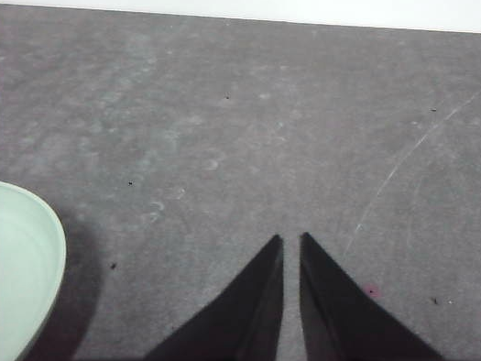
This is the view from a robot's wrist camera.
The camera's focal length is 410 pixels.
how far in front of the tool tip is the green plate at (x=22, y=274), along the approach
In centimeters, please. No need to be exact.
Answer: 10 cm
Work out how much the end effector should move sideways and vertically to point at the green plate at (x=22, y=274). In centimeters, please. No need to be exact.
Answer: left by 16 cm, then down by 8 cm
